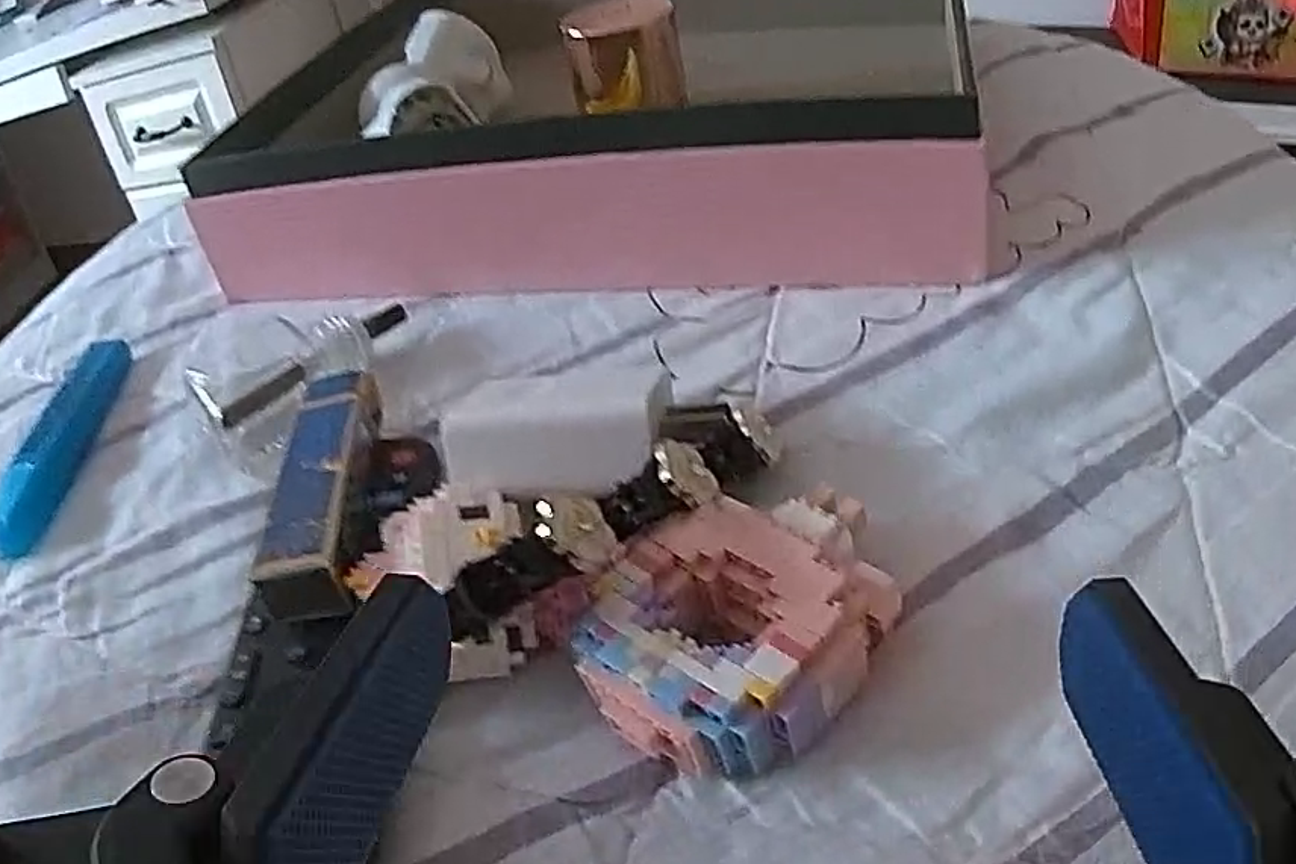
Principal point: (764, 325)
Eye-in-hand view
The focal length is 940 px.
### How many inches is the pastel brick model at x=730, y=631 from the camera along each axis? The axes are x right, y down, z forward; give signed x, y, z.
(-0.1, 2.0, 6.3)

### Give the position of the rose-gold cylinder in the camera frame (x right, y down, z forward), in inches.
(-1.9, -4.5, 13.3)

